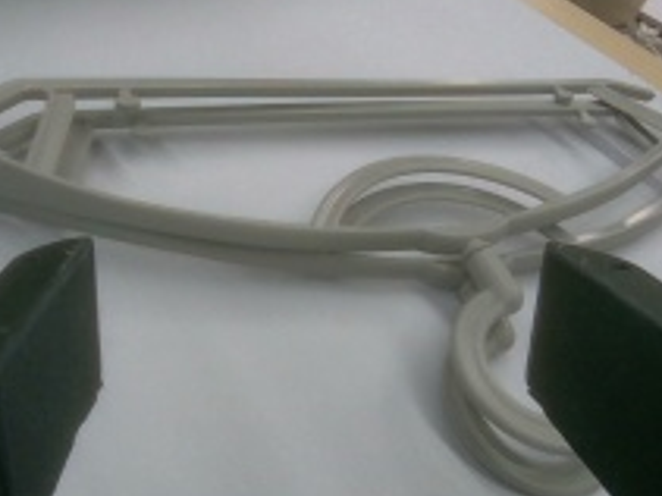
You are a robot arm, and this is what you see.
closest to cam between the point at (465, 485) and the point at (569, 61)?
(A) the point at (465, 485)
(B) the point at (569, 61)
Answer: (A) the point at (465, 485)
Estimate depth: the point at (196, 419).
(A) 210 mm
(B) 45 mm
(C) 97 mm
Answer: (A) 210 mm
Tell me how far into the scene the point at (506, 114) sits, measured from the camera.
(A) 836 mm
(B) 558 mm
(C) 372 mm
Answer: (C) 372 mm
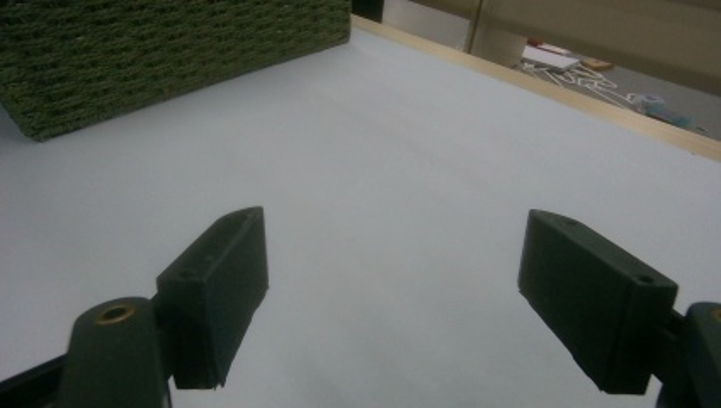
closest to cam between the point at (359, 252) and the point at (667, 296)?
(A) the point at (667, 296)
(B) the point at (359, 252)
Answer: (A) the point at (667, 296)
Estimate depth: the point at (165, 130).
(A) 328 mm
(B) 176 mm
(C) 51 mm
(D) 95 mm
Answer: (A) 328 mm
Tell me how far into the scene the point at (482, 298) sits, measured from the camera.
(A) 213 mm
(B) 147 mm
Answer: (A) 213 mm
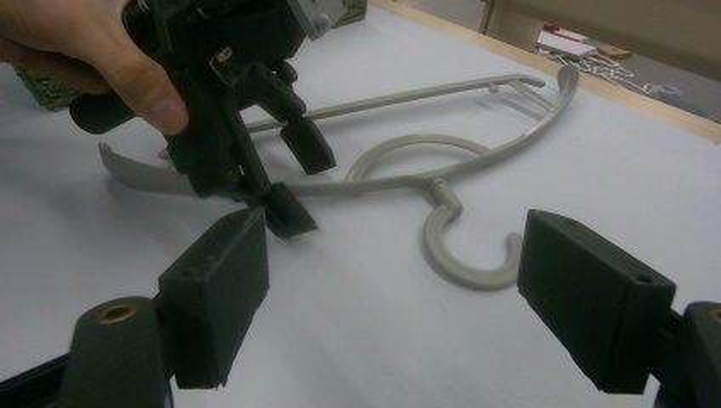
closest to cam between the point at (318, 383) and the point at (609, 369)?
(A) the point at (318, 383)
(B) the point at (609, 369)
Answer: (B) the point at (609, 369)
Estimate depth: the point at (454, 124).
(A) 517 mm
(B) 322 mm
Answer: (B) 322 mm
Tell me how far into the scene the point at (369, 243) sits, measured from the camera.
(A) 226 mm
(B) 139 mm
(C) 52 mm
(D) 85 mm
Answer: (A) 226 mm
